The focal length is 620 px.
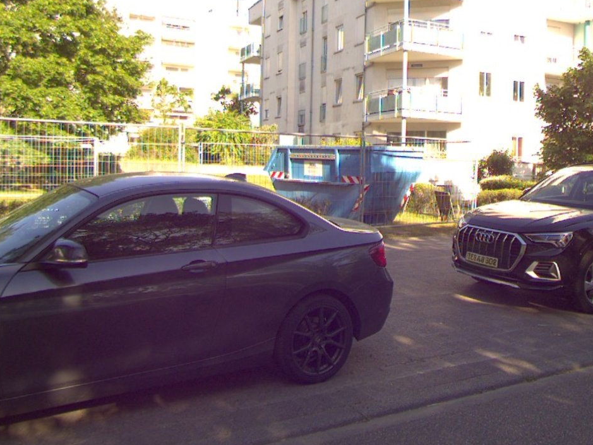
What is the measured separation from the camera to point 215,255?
13.6 feet

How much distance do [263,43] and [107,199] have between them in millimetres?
40438

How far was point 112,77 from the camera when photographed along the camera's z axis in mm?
23117

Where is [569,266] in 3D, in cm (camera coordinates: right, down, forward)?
(296, 46, 664)

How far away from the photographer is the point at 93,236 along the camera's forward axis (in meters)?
5.17

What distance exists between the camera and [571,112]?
19.3m

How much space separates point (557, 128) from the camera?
18.4 metres

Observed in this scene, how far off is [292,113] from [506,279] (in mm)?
33455

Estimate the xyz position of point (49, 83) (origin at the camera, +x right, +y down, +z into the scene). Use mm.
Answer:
(-8840, -4832, 22551)

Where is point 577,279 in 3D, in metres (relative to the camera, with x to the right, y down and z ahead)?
(3.05, 0.59, 6.64)

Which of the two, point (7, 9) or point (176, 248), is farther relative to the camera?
point (7, 9)

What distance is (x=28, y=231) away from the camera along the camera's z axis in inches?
148

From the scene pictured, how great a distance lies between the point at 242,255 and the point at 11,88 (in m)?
20.0

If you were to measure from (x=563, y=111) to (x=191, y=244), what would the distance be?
55.3 ft

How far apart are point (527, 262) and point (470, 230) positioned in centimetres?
81

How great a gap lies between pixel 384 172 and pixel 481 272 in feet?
22.0

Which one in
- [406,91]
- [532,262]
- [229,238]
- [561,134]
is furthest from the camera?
[406,91]

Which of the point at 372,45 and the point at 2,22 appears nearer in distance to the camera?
the point at 2,22

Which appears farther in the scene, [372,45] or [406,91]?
[372,45]

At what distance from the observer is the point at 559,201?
23.4ft

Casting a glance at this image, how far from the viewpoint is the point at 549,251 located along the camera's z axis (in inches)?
255

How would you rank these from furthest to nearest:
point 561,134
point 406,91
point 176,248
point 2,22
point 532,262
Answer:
point 406,91 > point 2,22 > point 561,134 > point 532,262 > point 176,248

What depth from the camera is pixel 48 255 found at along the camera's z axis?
370 cm
